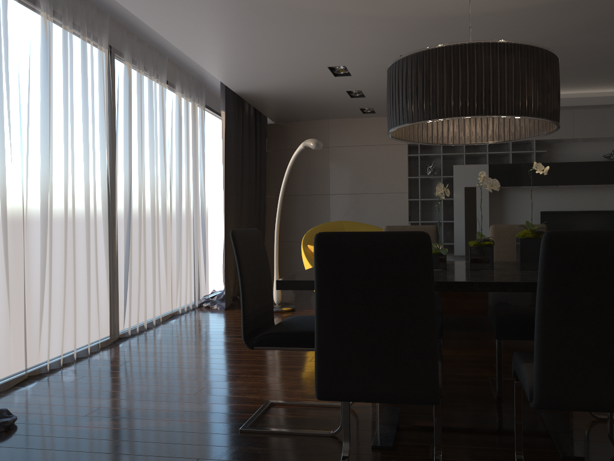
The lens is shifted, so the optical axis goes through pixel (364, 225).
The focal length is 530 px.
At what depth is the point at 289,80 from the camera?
5.62m

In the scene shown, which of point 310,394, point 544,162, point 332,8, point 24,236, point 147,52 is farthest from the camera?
point 544,162

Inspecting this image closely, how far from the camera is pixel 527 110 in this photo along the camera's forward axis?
7.09ft

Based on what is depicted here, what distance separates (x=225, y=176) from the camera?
6.25 m

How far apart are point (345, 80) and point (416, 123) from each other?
358 cm

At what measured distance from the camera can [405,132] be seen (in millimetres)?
2546

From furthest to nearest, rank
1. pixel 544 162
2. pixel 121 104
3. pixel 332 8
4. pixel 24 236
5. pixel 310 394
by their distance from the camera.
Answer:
pixel 544 162, pixel 121 104, pixel 332 8, pixel 24 236, pixel 310 394

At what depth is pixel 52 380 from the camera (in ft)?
11.1

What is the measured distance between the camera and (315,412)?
9.05 feet

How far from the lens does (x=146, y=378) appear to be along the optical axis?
134 inches

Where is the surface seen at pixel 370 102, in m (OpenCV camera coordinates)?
(0.08, -1.56, 6.68)

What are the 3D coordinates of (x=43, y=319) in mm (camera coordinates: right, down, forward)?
(-2137, 623, 3505)

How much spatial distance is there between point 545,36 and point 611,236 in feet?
10.9

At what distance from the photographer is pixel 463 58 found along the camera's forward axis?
2.14 metres

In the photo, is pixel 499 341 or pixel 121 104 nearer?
pixel 499 341

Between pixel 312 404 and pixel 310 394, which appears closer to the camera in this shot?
pixel 312 404

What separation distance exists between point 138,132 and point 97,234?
1093 mm

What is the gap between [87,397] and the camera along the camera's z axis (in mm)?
3047

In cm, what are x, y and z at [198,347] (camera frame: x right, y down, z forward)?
(-134, 98, 424)

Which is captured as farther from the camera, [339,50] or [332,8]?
[339,50]

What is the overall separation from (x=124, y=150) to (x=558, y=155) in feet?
19.0

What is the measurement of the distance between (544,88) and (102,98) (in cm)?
346

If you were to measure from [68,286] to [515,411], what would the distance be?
10.5ft
